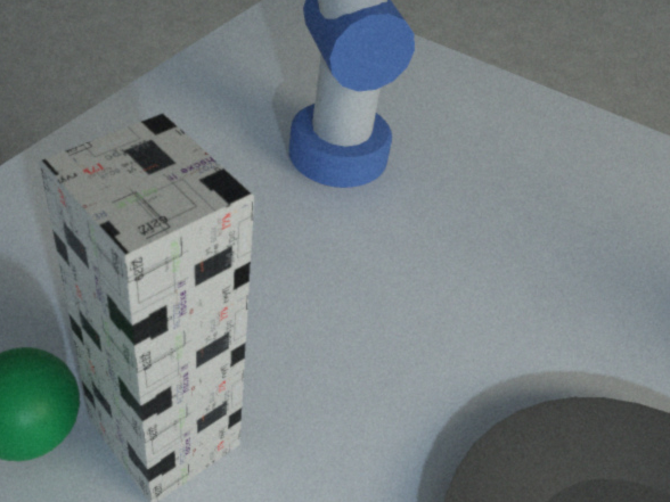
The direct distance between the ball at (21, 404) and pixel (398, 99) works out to 0.491 metres.
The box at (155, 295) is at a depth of 0.336 metres.
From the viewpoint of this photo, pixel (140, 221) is 0.321 metres away.
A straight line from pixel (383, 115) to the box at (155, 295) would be 0.470 metres long.
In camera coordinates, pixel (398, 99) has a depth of 0.784 metres.
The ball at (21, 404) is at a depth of 0.431 metres.
